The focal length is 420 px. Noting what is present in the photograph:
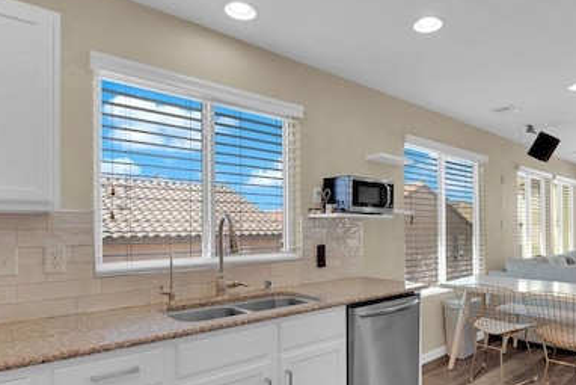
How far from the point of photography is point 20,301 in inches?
81.3

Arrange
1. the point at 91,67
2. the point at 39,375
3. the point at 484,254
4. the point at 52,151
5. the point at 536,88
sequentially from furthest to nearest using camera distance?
the point at 484,254 → the point at 536,88 → the point at 91,67 → the point at 52,151 → the point at 39,375

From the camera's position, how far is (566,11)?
2.18 metres

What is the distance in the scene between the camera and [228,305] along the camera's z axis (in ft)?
8.06

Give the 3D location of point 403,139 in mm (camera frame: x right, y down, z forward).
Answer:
(1094, -486, 3875)

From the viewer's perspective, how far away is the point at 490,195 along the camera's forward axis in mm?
4873

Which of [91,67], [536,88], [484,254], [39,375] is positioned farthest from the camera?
[484,254]

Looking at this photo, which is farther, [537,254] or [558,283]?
[537,254]

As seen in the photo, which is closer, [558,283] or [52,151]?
[52,151]

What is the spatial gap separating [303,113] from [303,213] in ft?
2.35

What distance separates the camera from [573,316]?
305cm

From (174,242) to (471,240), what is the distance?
354 cm

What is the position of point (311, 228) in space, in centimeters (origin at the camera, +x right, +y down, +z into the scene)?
(19, 27, 308)

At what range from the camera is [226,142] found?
9.21 feet

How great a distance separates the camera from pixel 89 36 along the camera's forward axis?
7.72 ft

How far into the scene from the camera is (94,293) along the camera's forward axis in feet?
7.34

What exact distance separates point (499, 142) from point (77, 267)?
4838 mm

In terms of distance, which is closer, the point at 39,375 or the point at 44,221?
the point at 39,375

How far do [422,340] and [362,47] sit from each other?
2690 millimetres

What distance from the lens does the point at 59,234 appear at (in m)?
2.18

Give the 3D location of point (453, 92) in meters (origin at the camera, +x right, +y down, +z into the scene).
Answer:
(1.46, -0.87, 3.61)

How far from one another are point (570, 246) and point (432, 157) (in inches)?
175

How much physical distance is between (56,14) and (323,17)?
50.2 inches
